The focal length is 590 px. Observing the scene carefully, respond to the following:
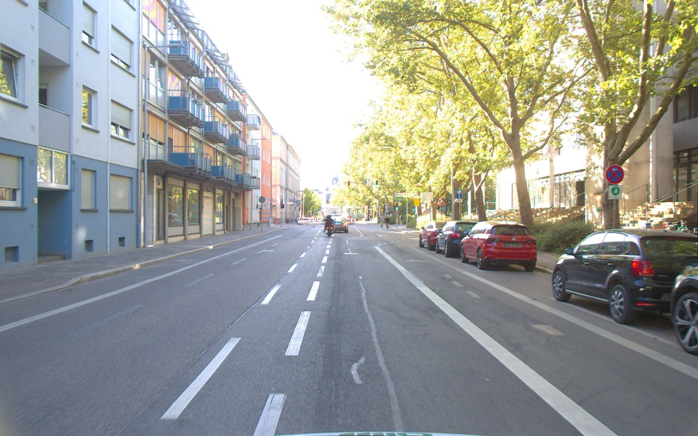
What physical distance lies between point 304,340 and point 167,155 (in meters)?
25.2

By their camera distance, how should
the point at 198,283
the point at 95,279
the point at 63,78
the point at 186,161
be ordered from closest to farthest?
the point at 198,283, the point at 95,279, the point at 63,78, the point at 186,161

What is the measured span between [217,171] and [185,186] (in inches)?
181

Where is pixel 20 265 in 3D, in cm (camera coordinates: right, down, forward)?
(-931, 135, 1633)

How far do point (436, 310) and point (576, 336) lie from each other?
2.56 metres

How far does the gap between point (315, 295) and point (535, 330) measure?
4.69m

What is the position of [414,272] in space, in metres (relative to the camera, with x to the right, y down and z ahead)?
(1.72, 1.59, 16.82)

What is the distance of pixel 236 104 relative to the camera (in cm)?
4665

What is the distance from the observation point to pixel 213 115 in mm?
42227

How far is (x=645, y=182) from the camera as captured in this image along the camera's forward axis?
110 ft

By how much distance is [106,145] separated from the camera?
22.3m

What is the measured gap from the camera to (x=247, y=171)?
189 feet

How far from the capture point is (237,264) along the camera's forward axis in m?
19.6

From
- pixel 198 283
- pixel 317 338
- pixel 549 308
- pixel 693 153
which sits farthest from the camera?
pixel 693 153

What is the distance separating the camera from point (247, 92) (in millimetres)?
54649

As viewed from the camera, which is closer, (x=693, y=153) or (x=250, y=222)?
(x=693, y=153)

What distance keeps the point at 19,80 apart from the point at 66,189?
3.86m

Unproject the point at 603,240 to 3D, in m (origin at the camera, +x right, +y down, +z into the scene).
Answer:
(4.35, 0.43, 10.27)

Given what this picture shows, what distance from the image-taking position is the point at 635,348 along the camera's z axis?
285 inches

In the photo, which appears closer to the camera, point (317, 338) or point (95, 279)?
point (317, 338)

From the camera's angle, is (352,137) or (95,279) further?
(352,137)

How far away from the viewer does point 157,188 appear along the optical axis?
95.2 ft

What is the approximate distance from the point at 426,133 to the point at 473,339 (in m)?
44.2
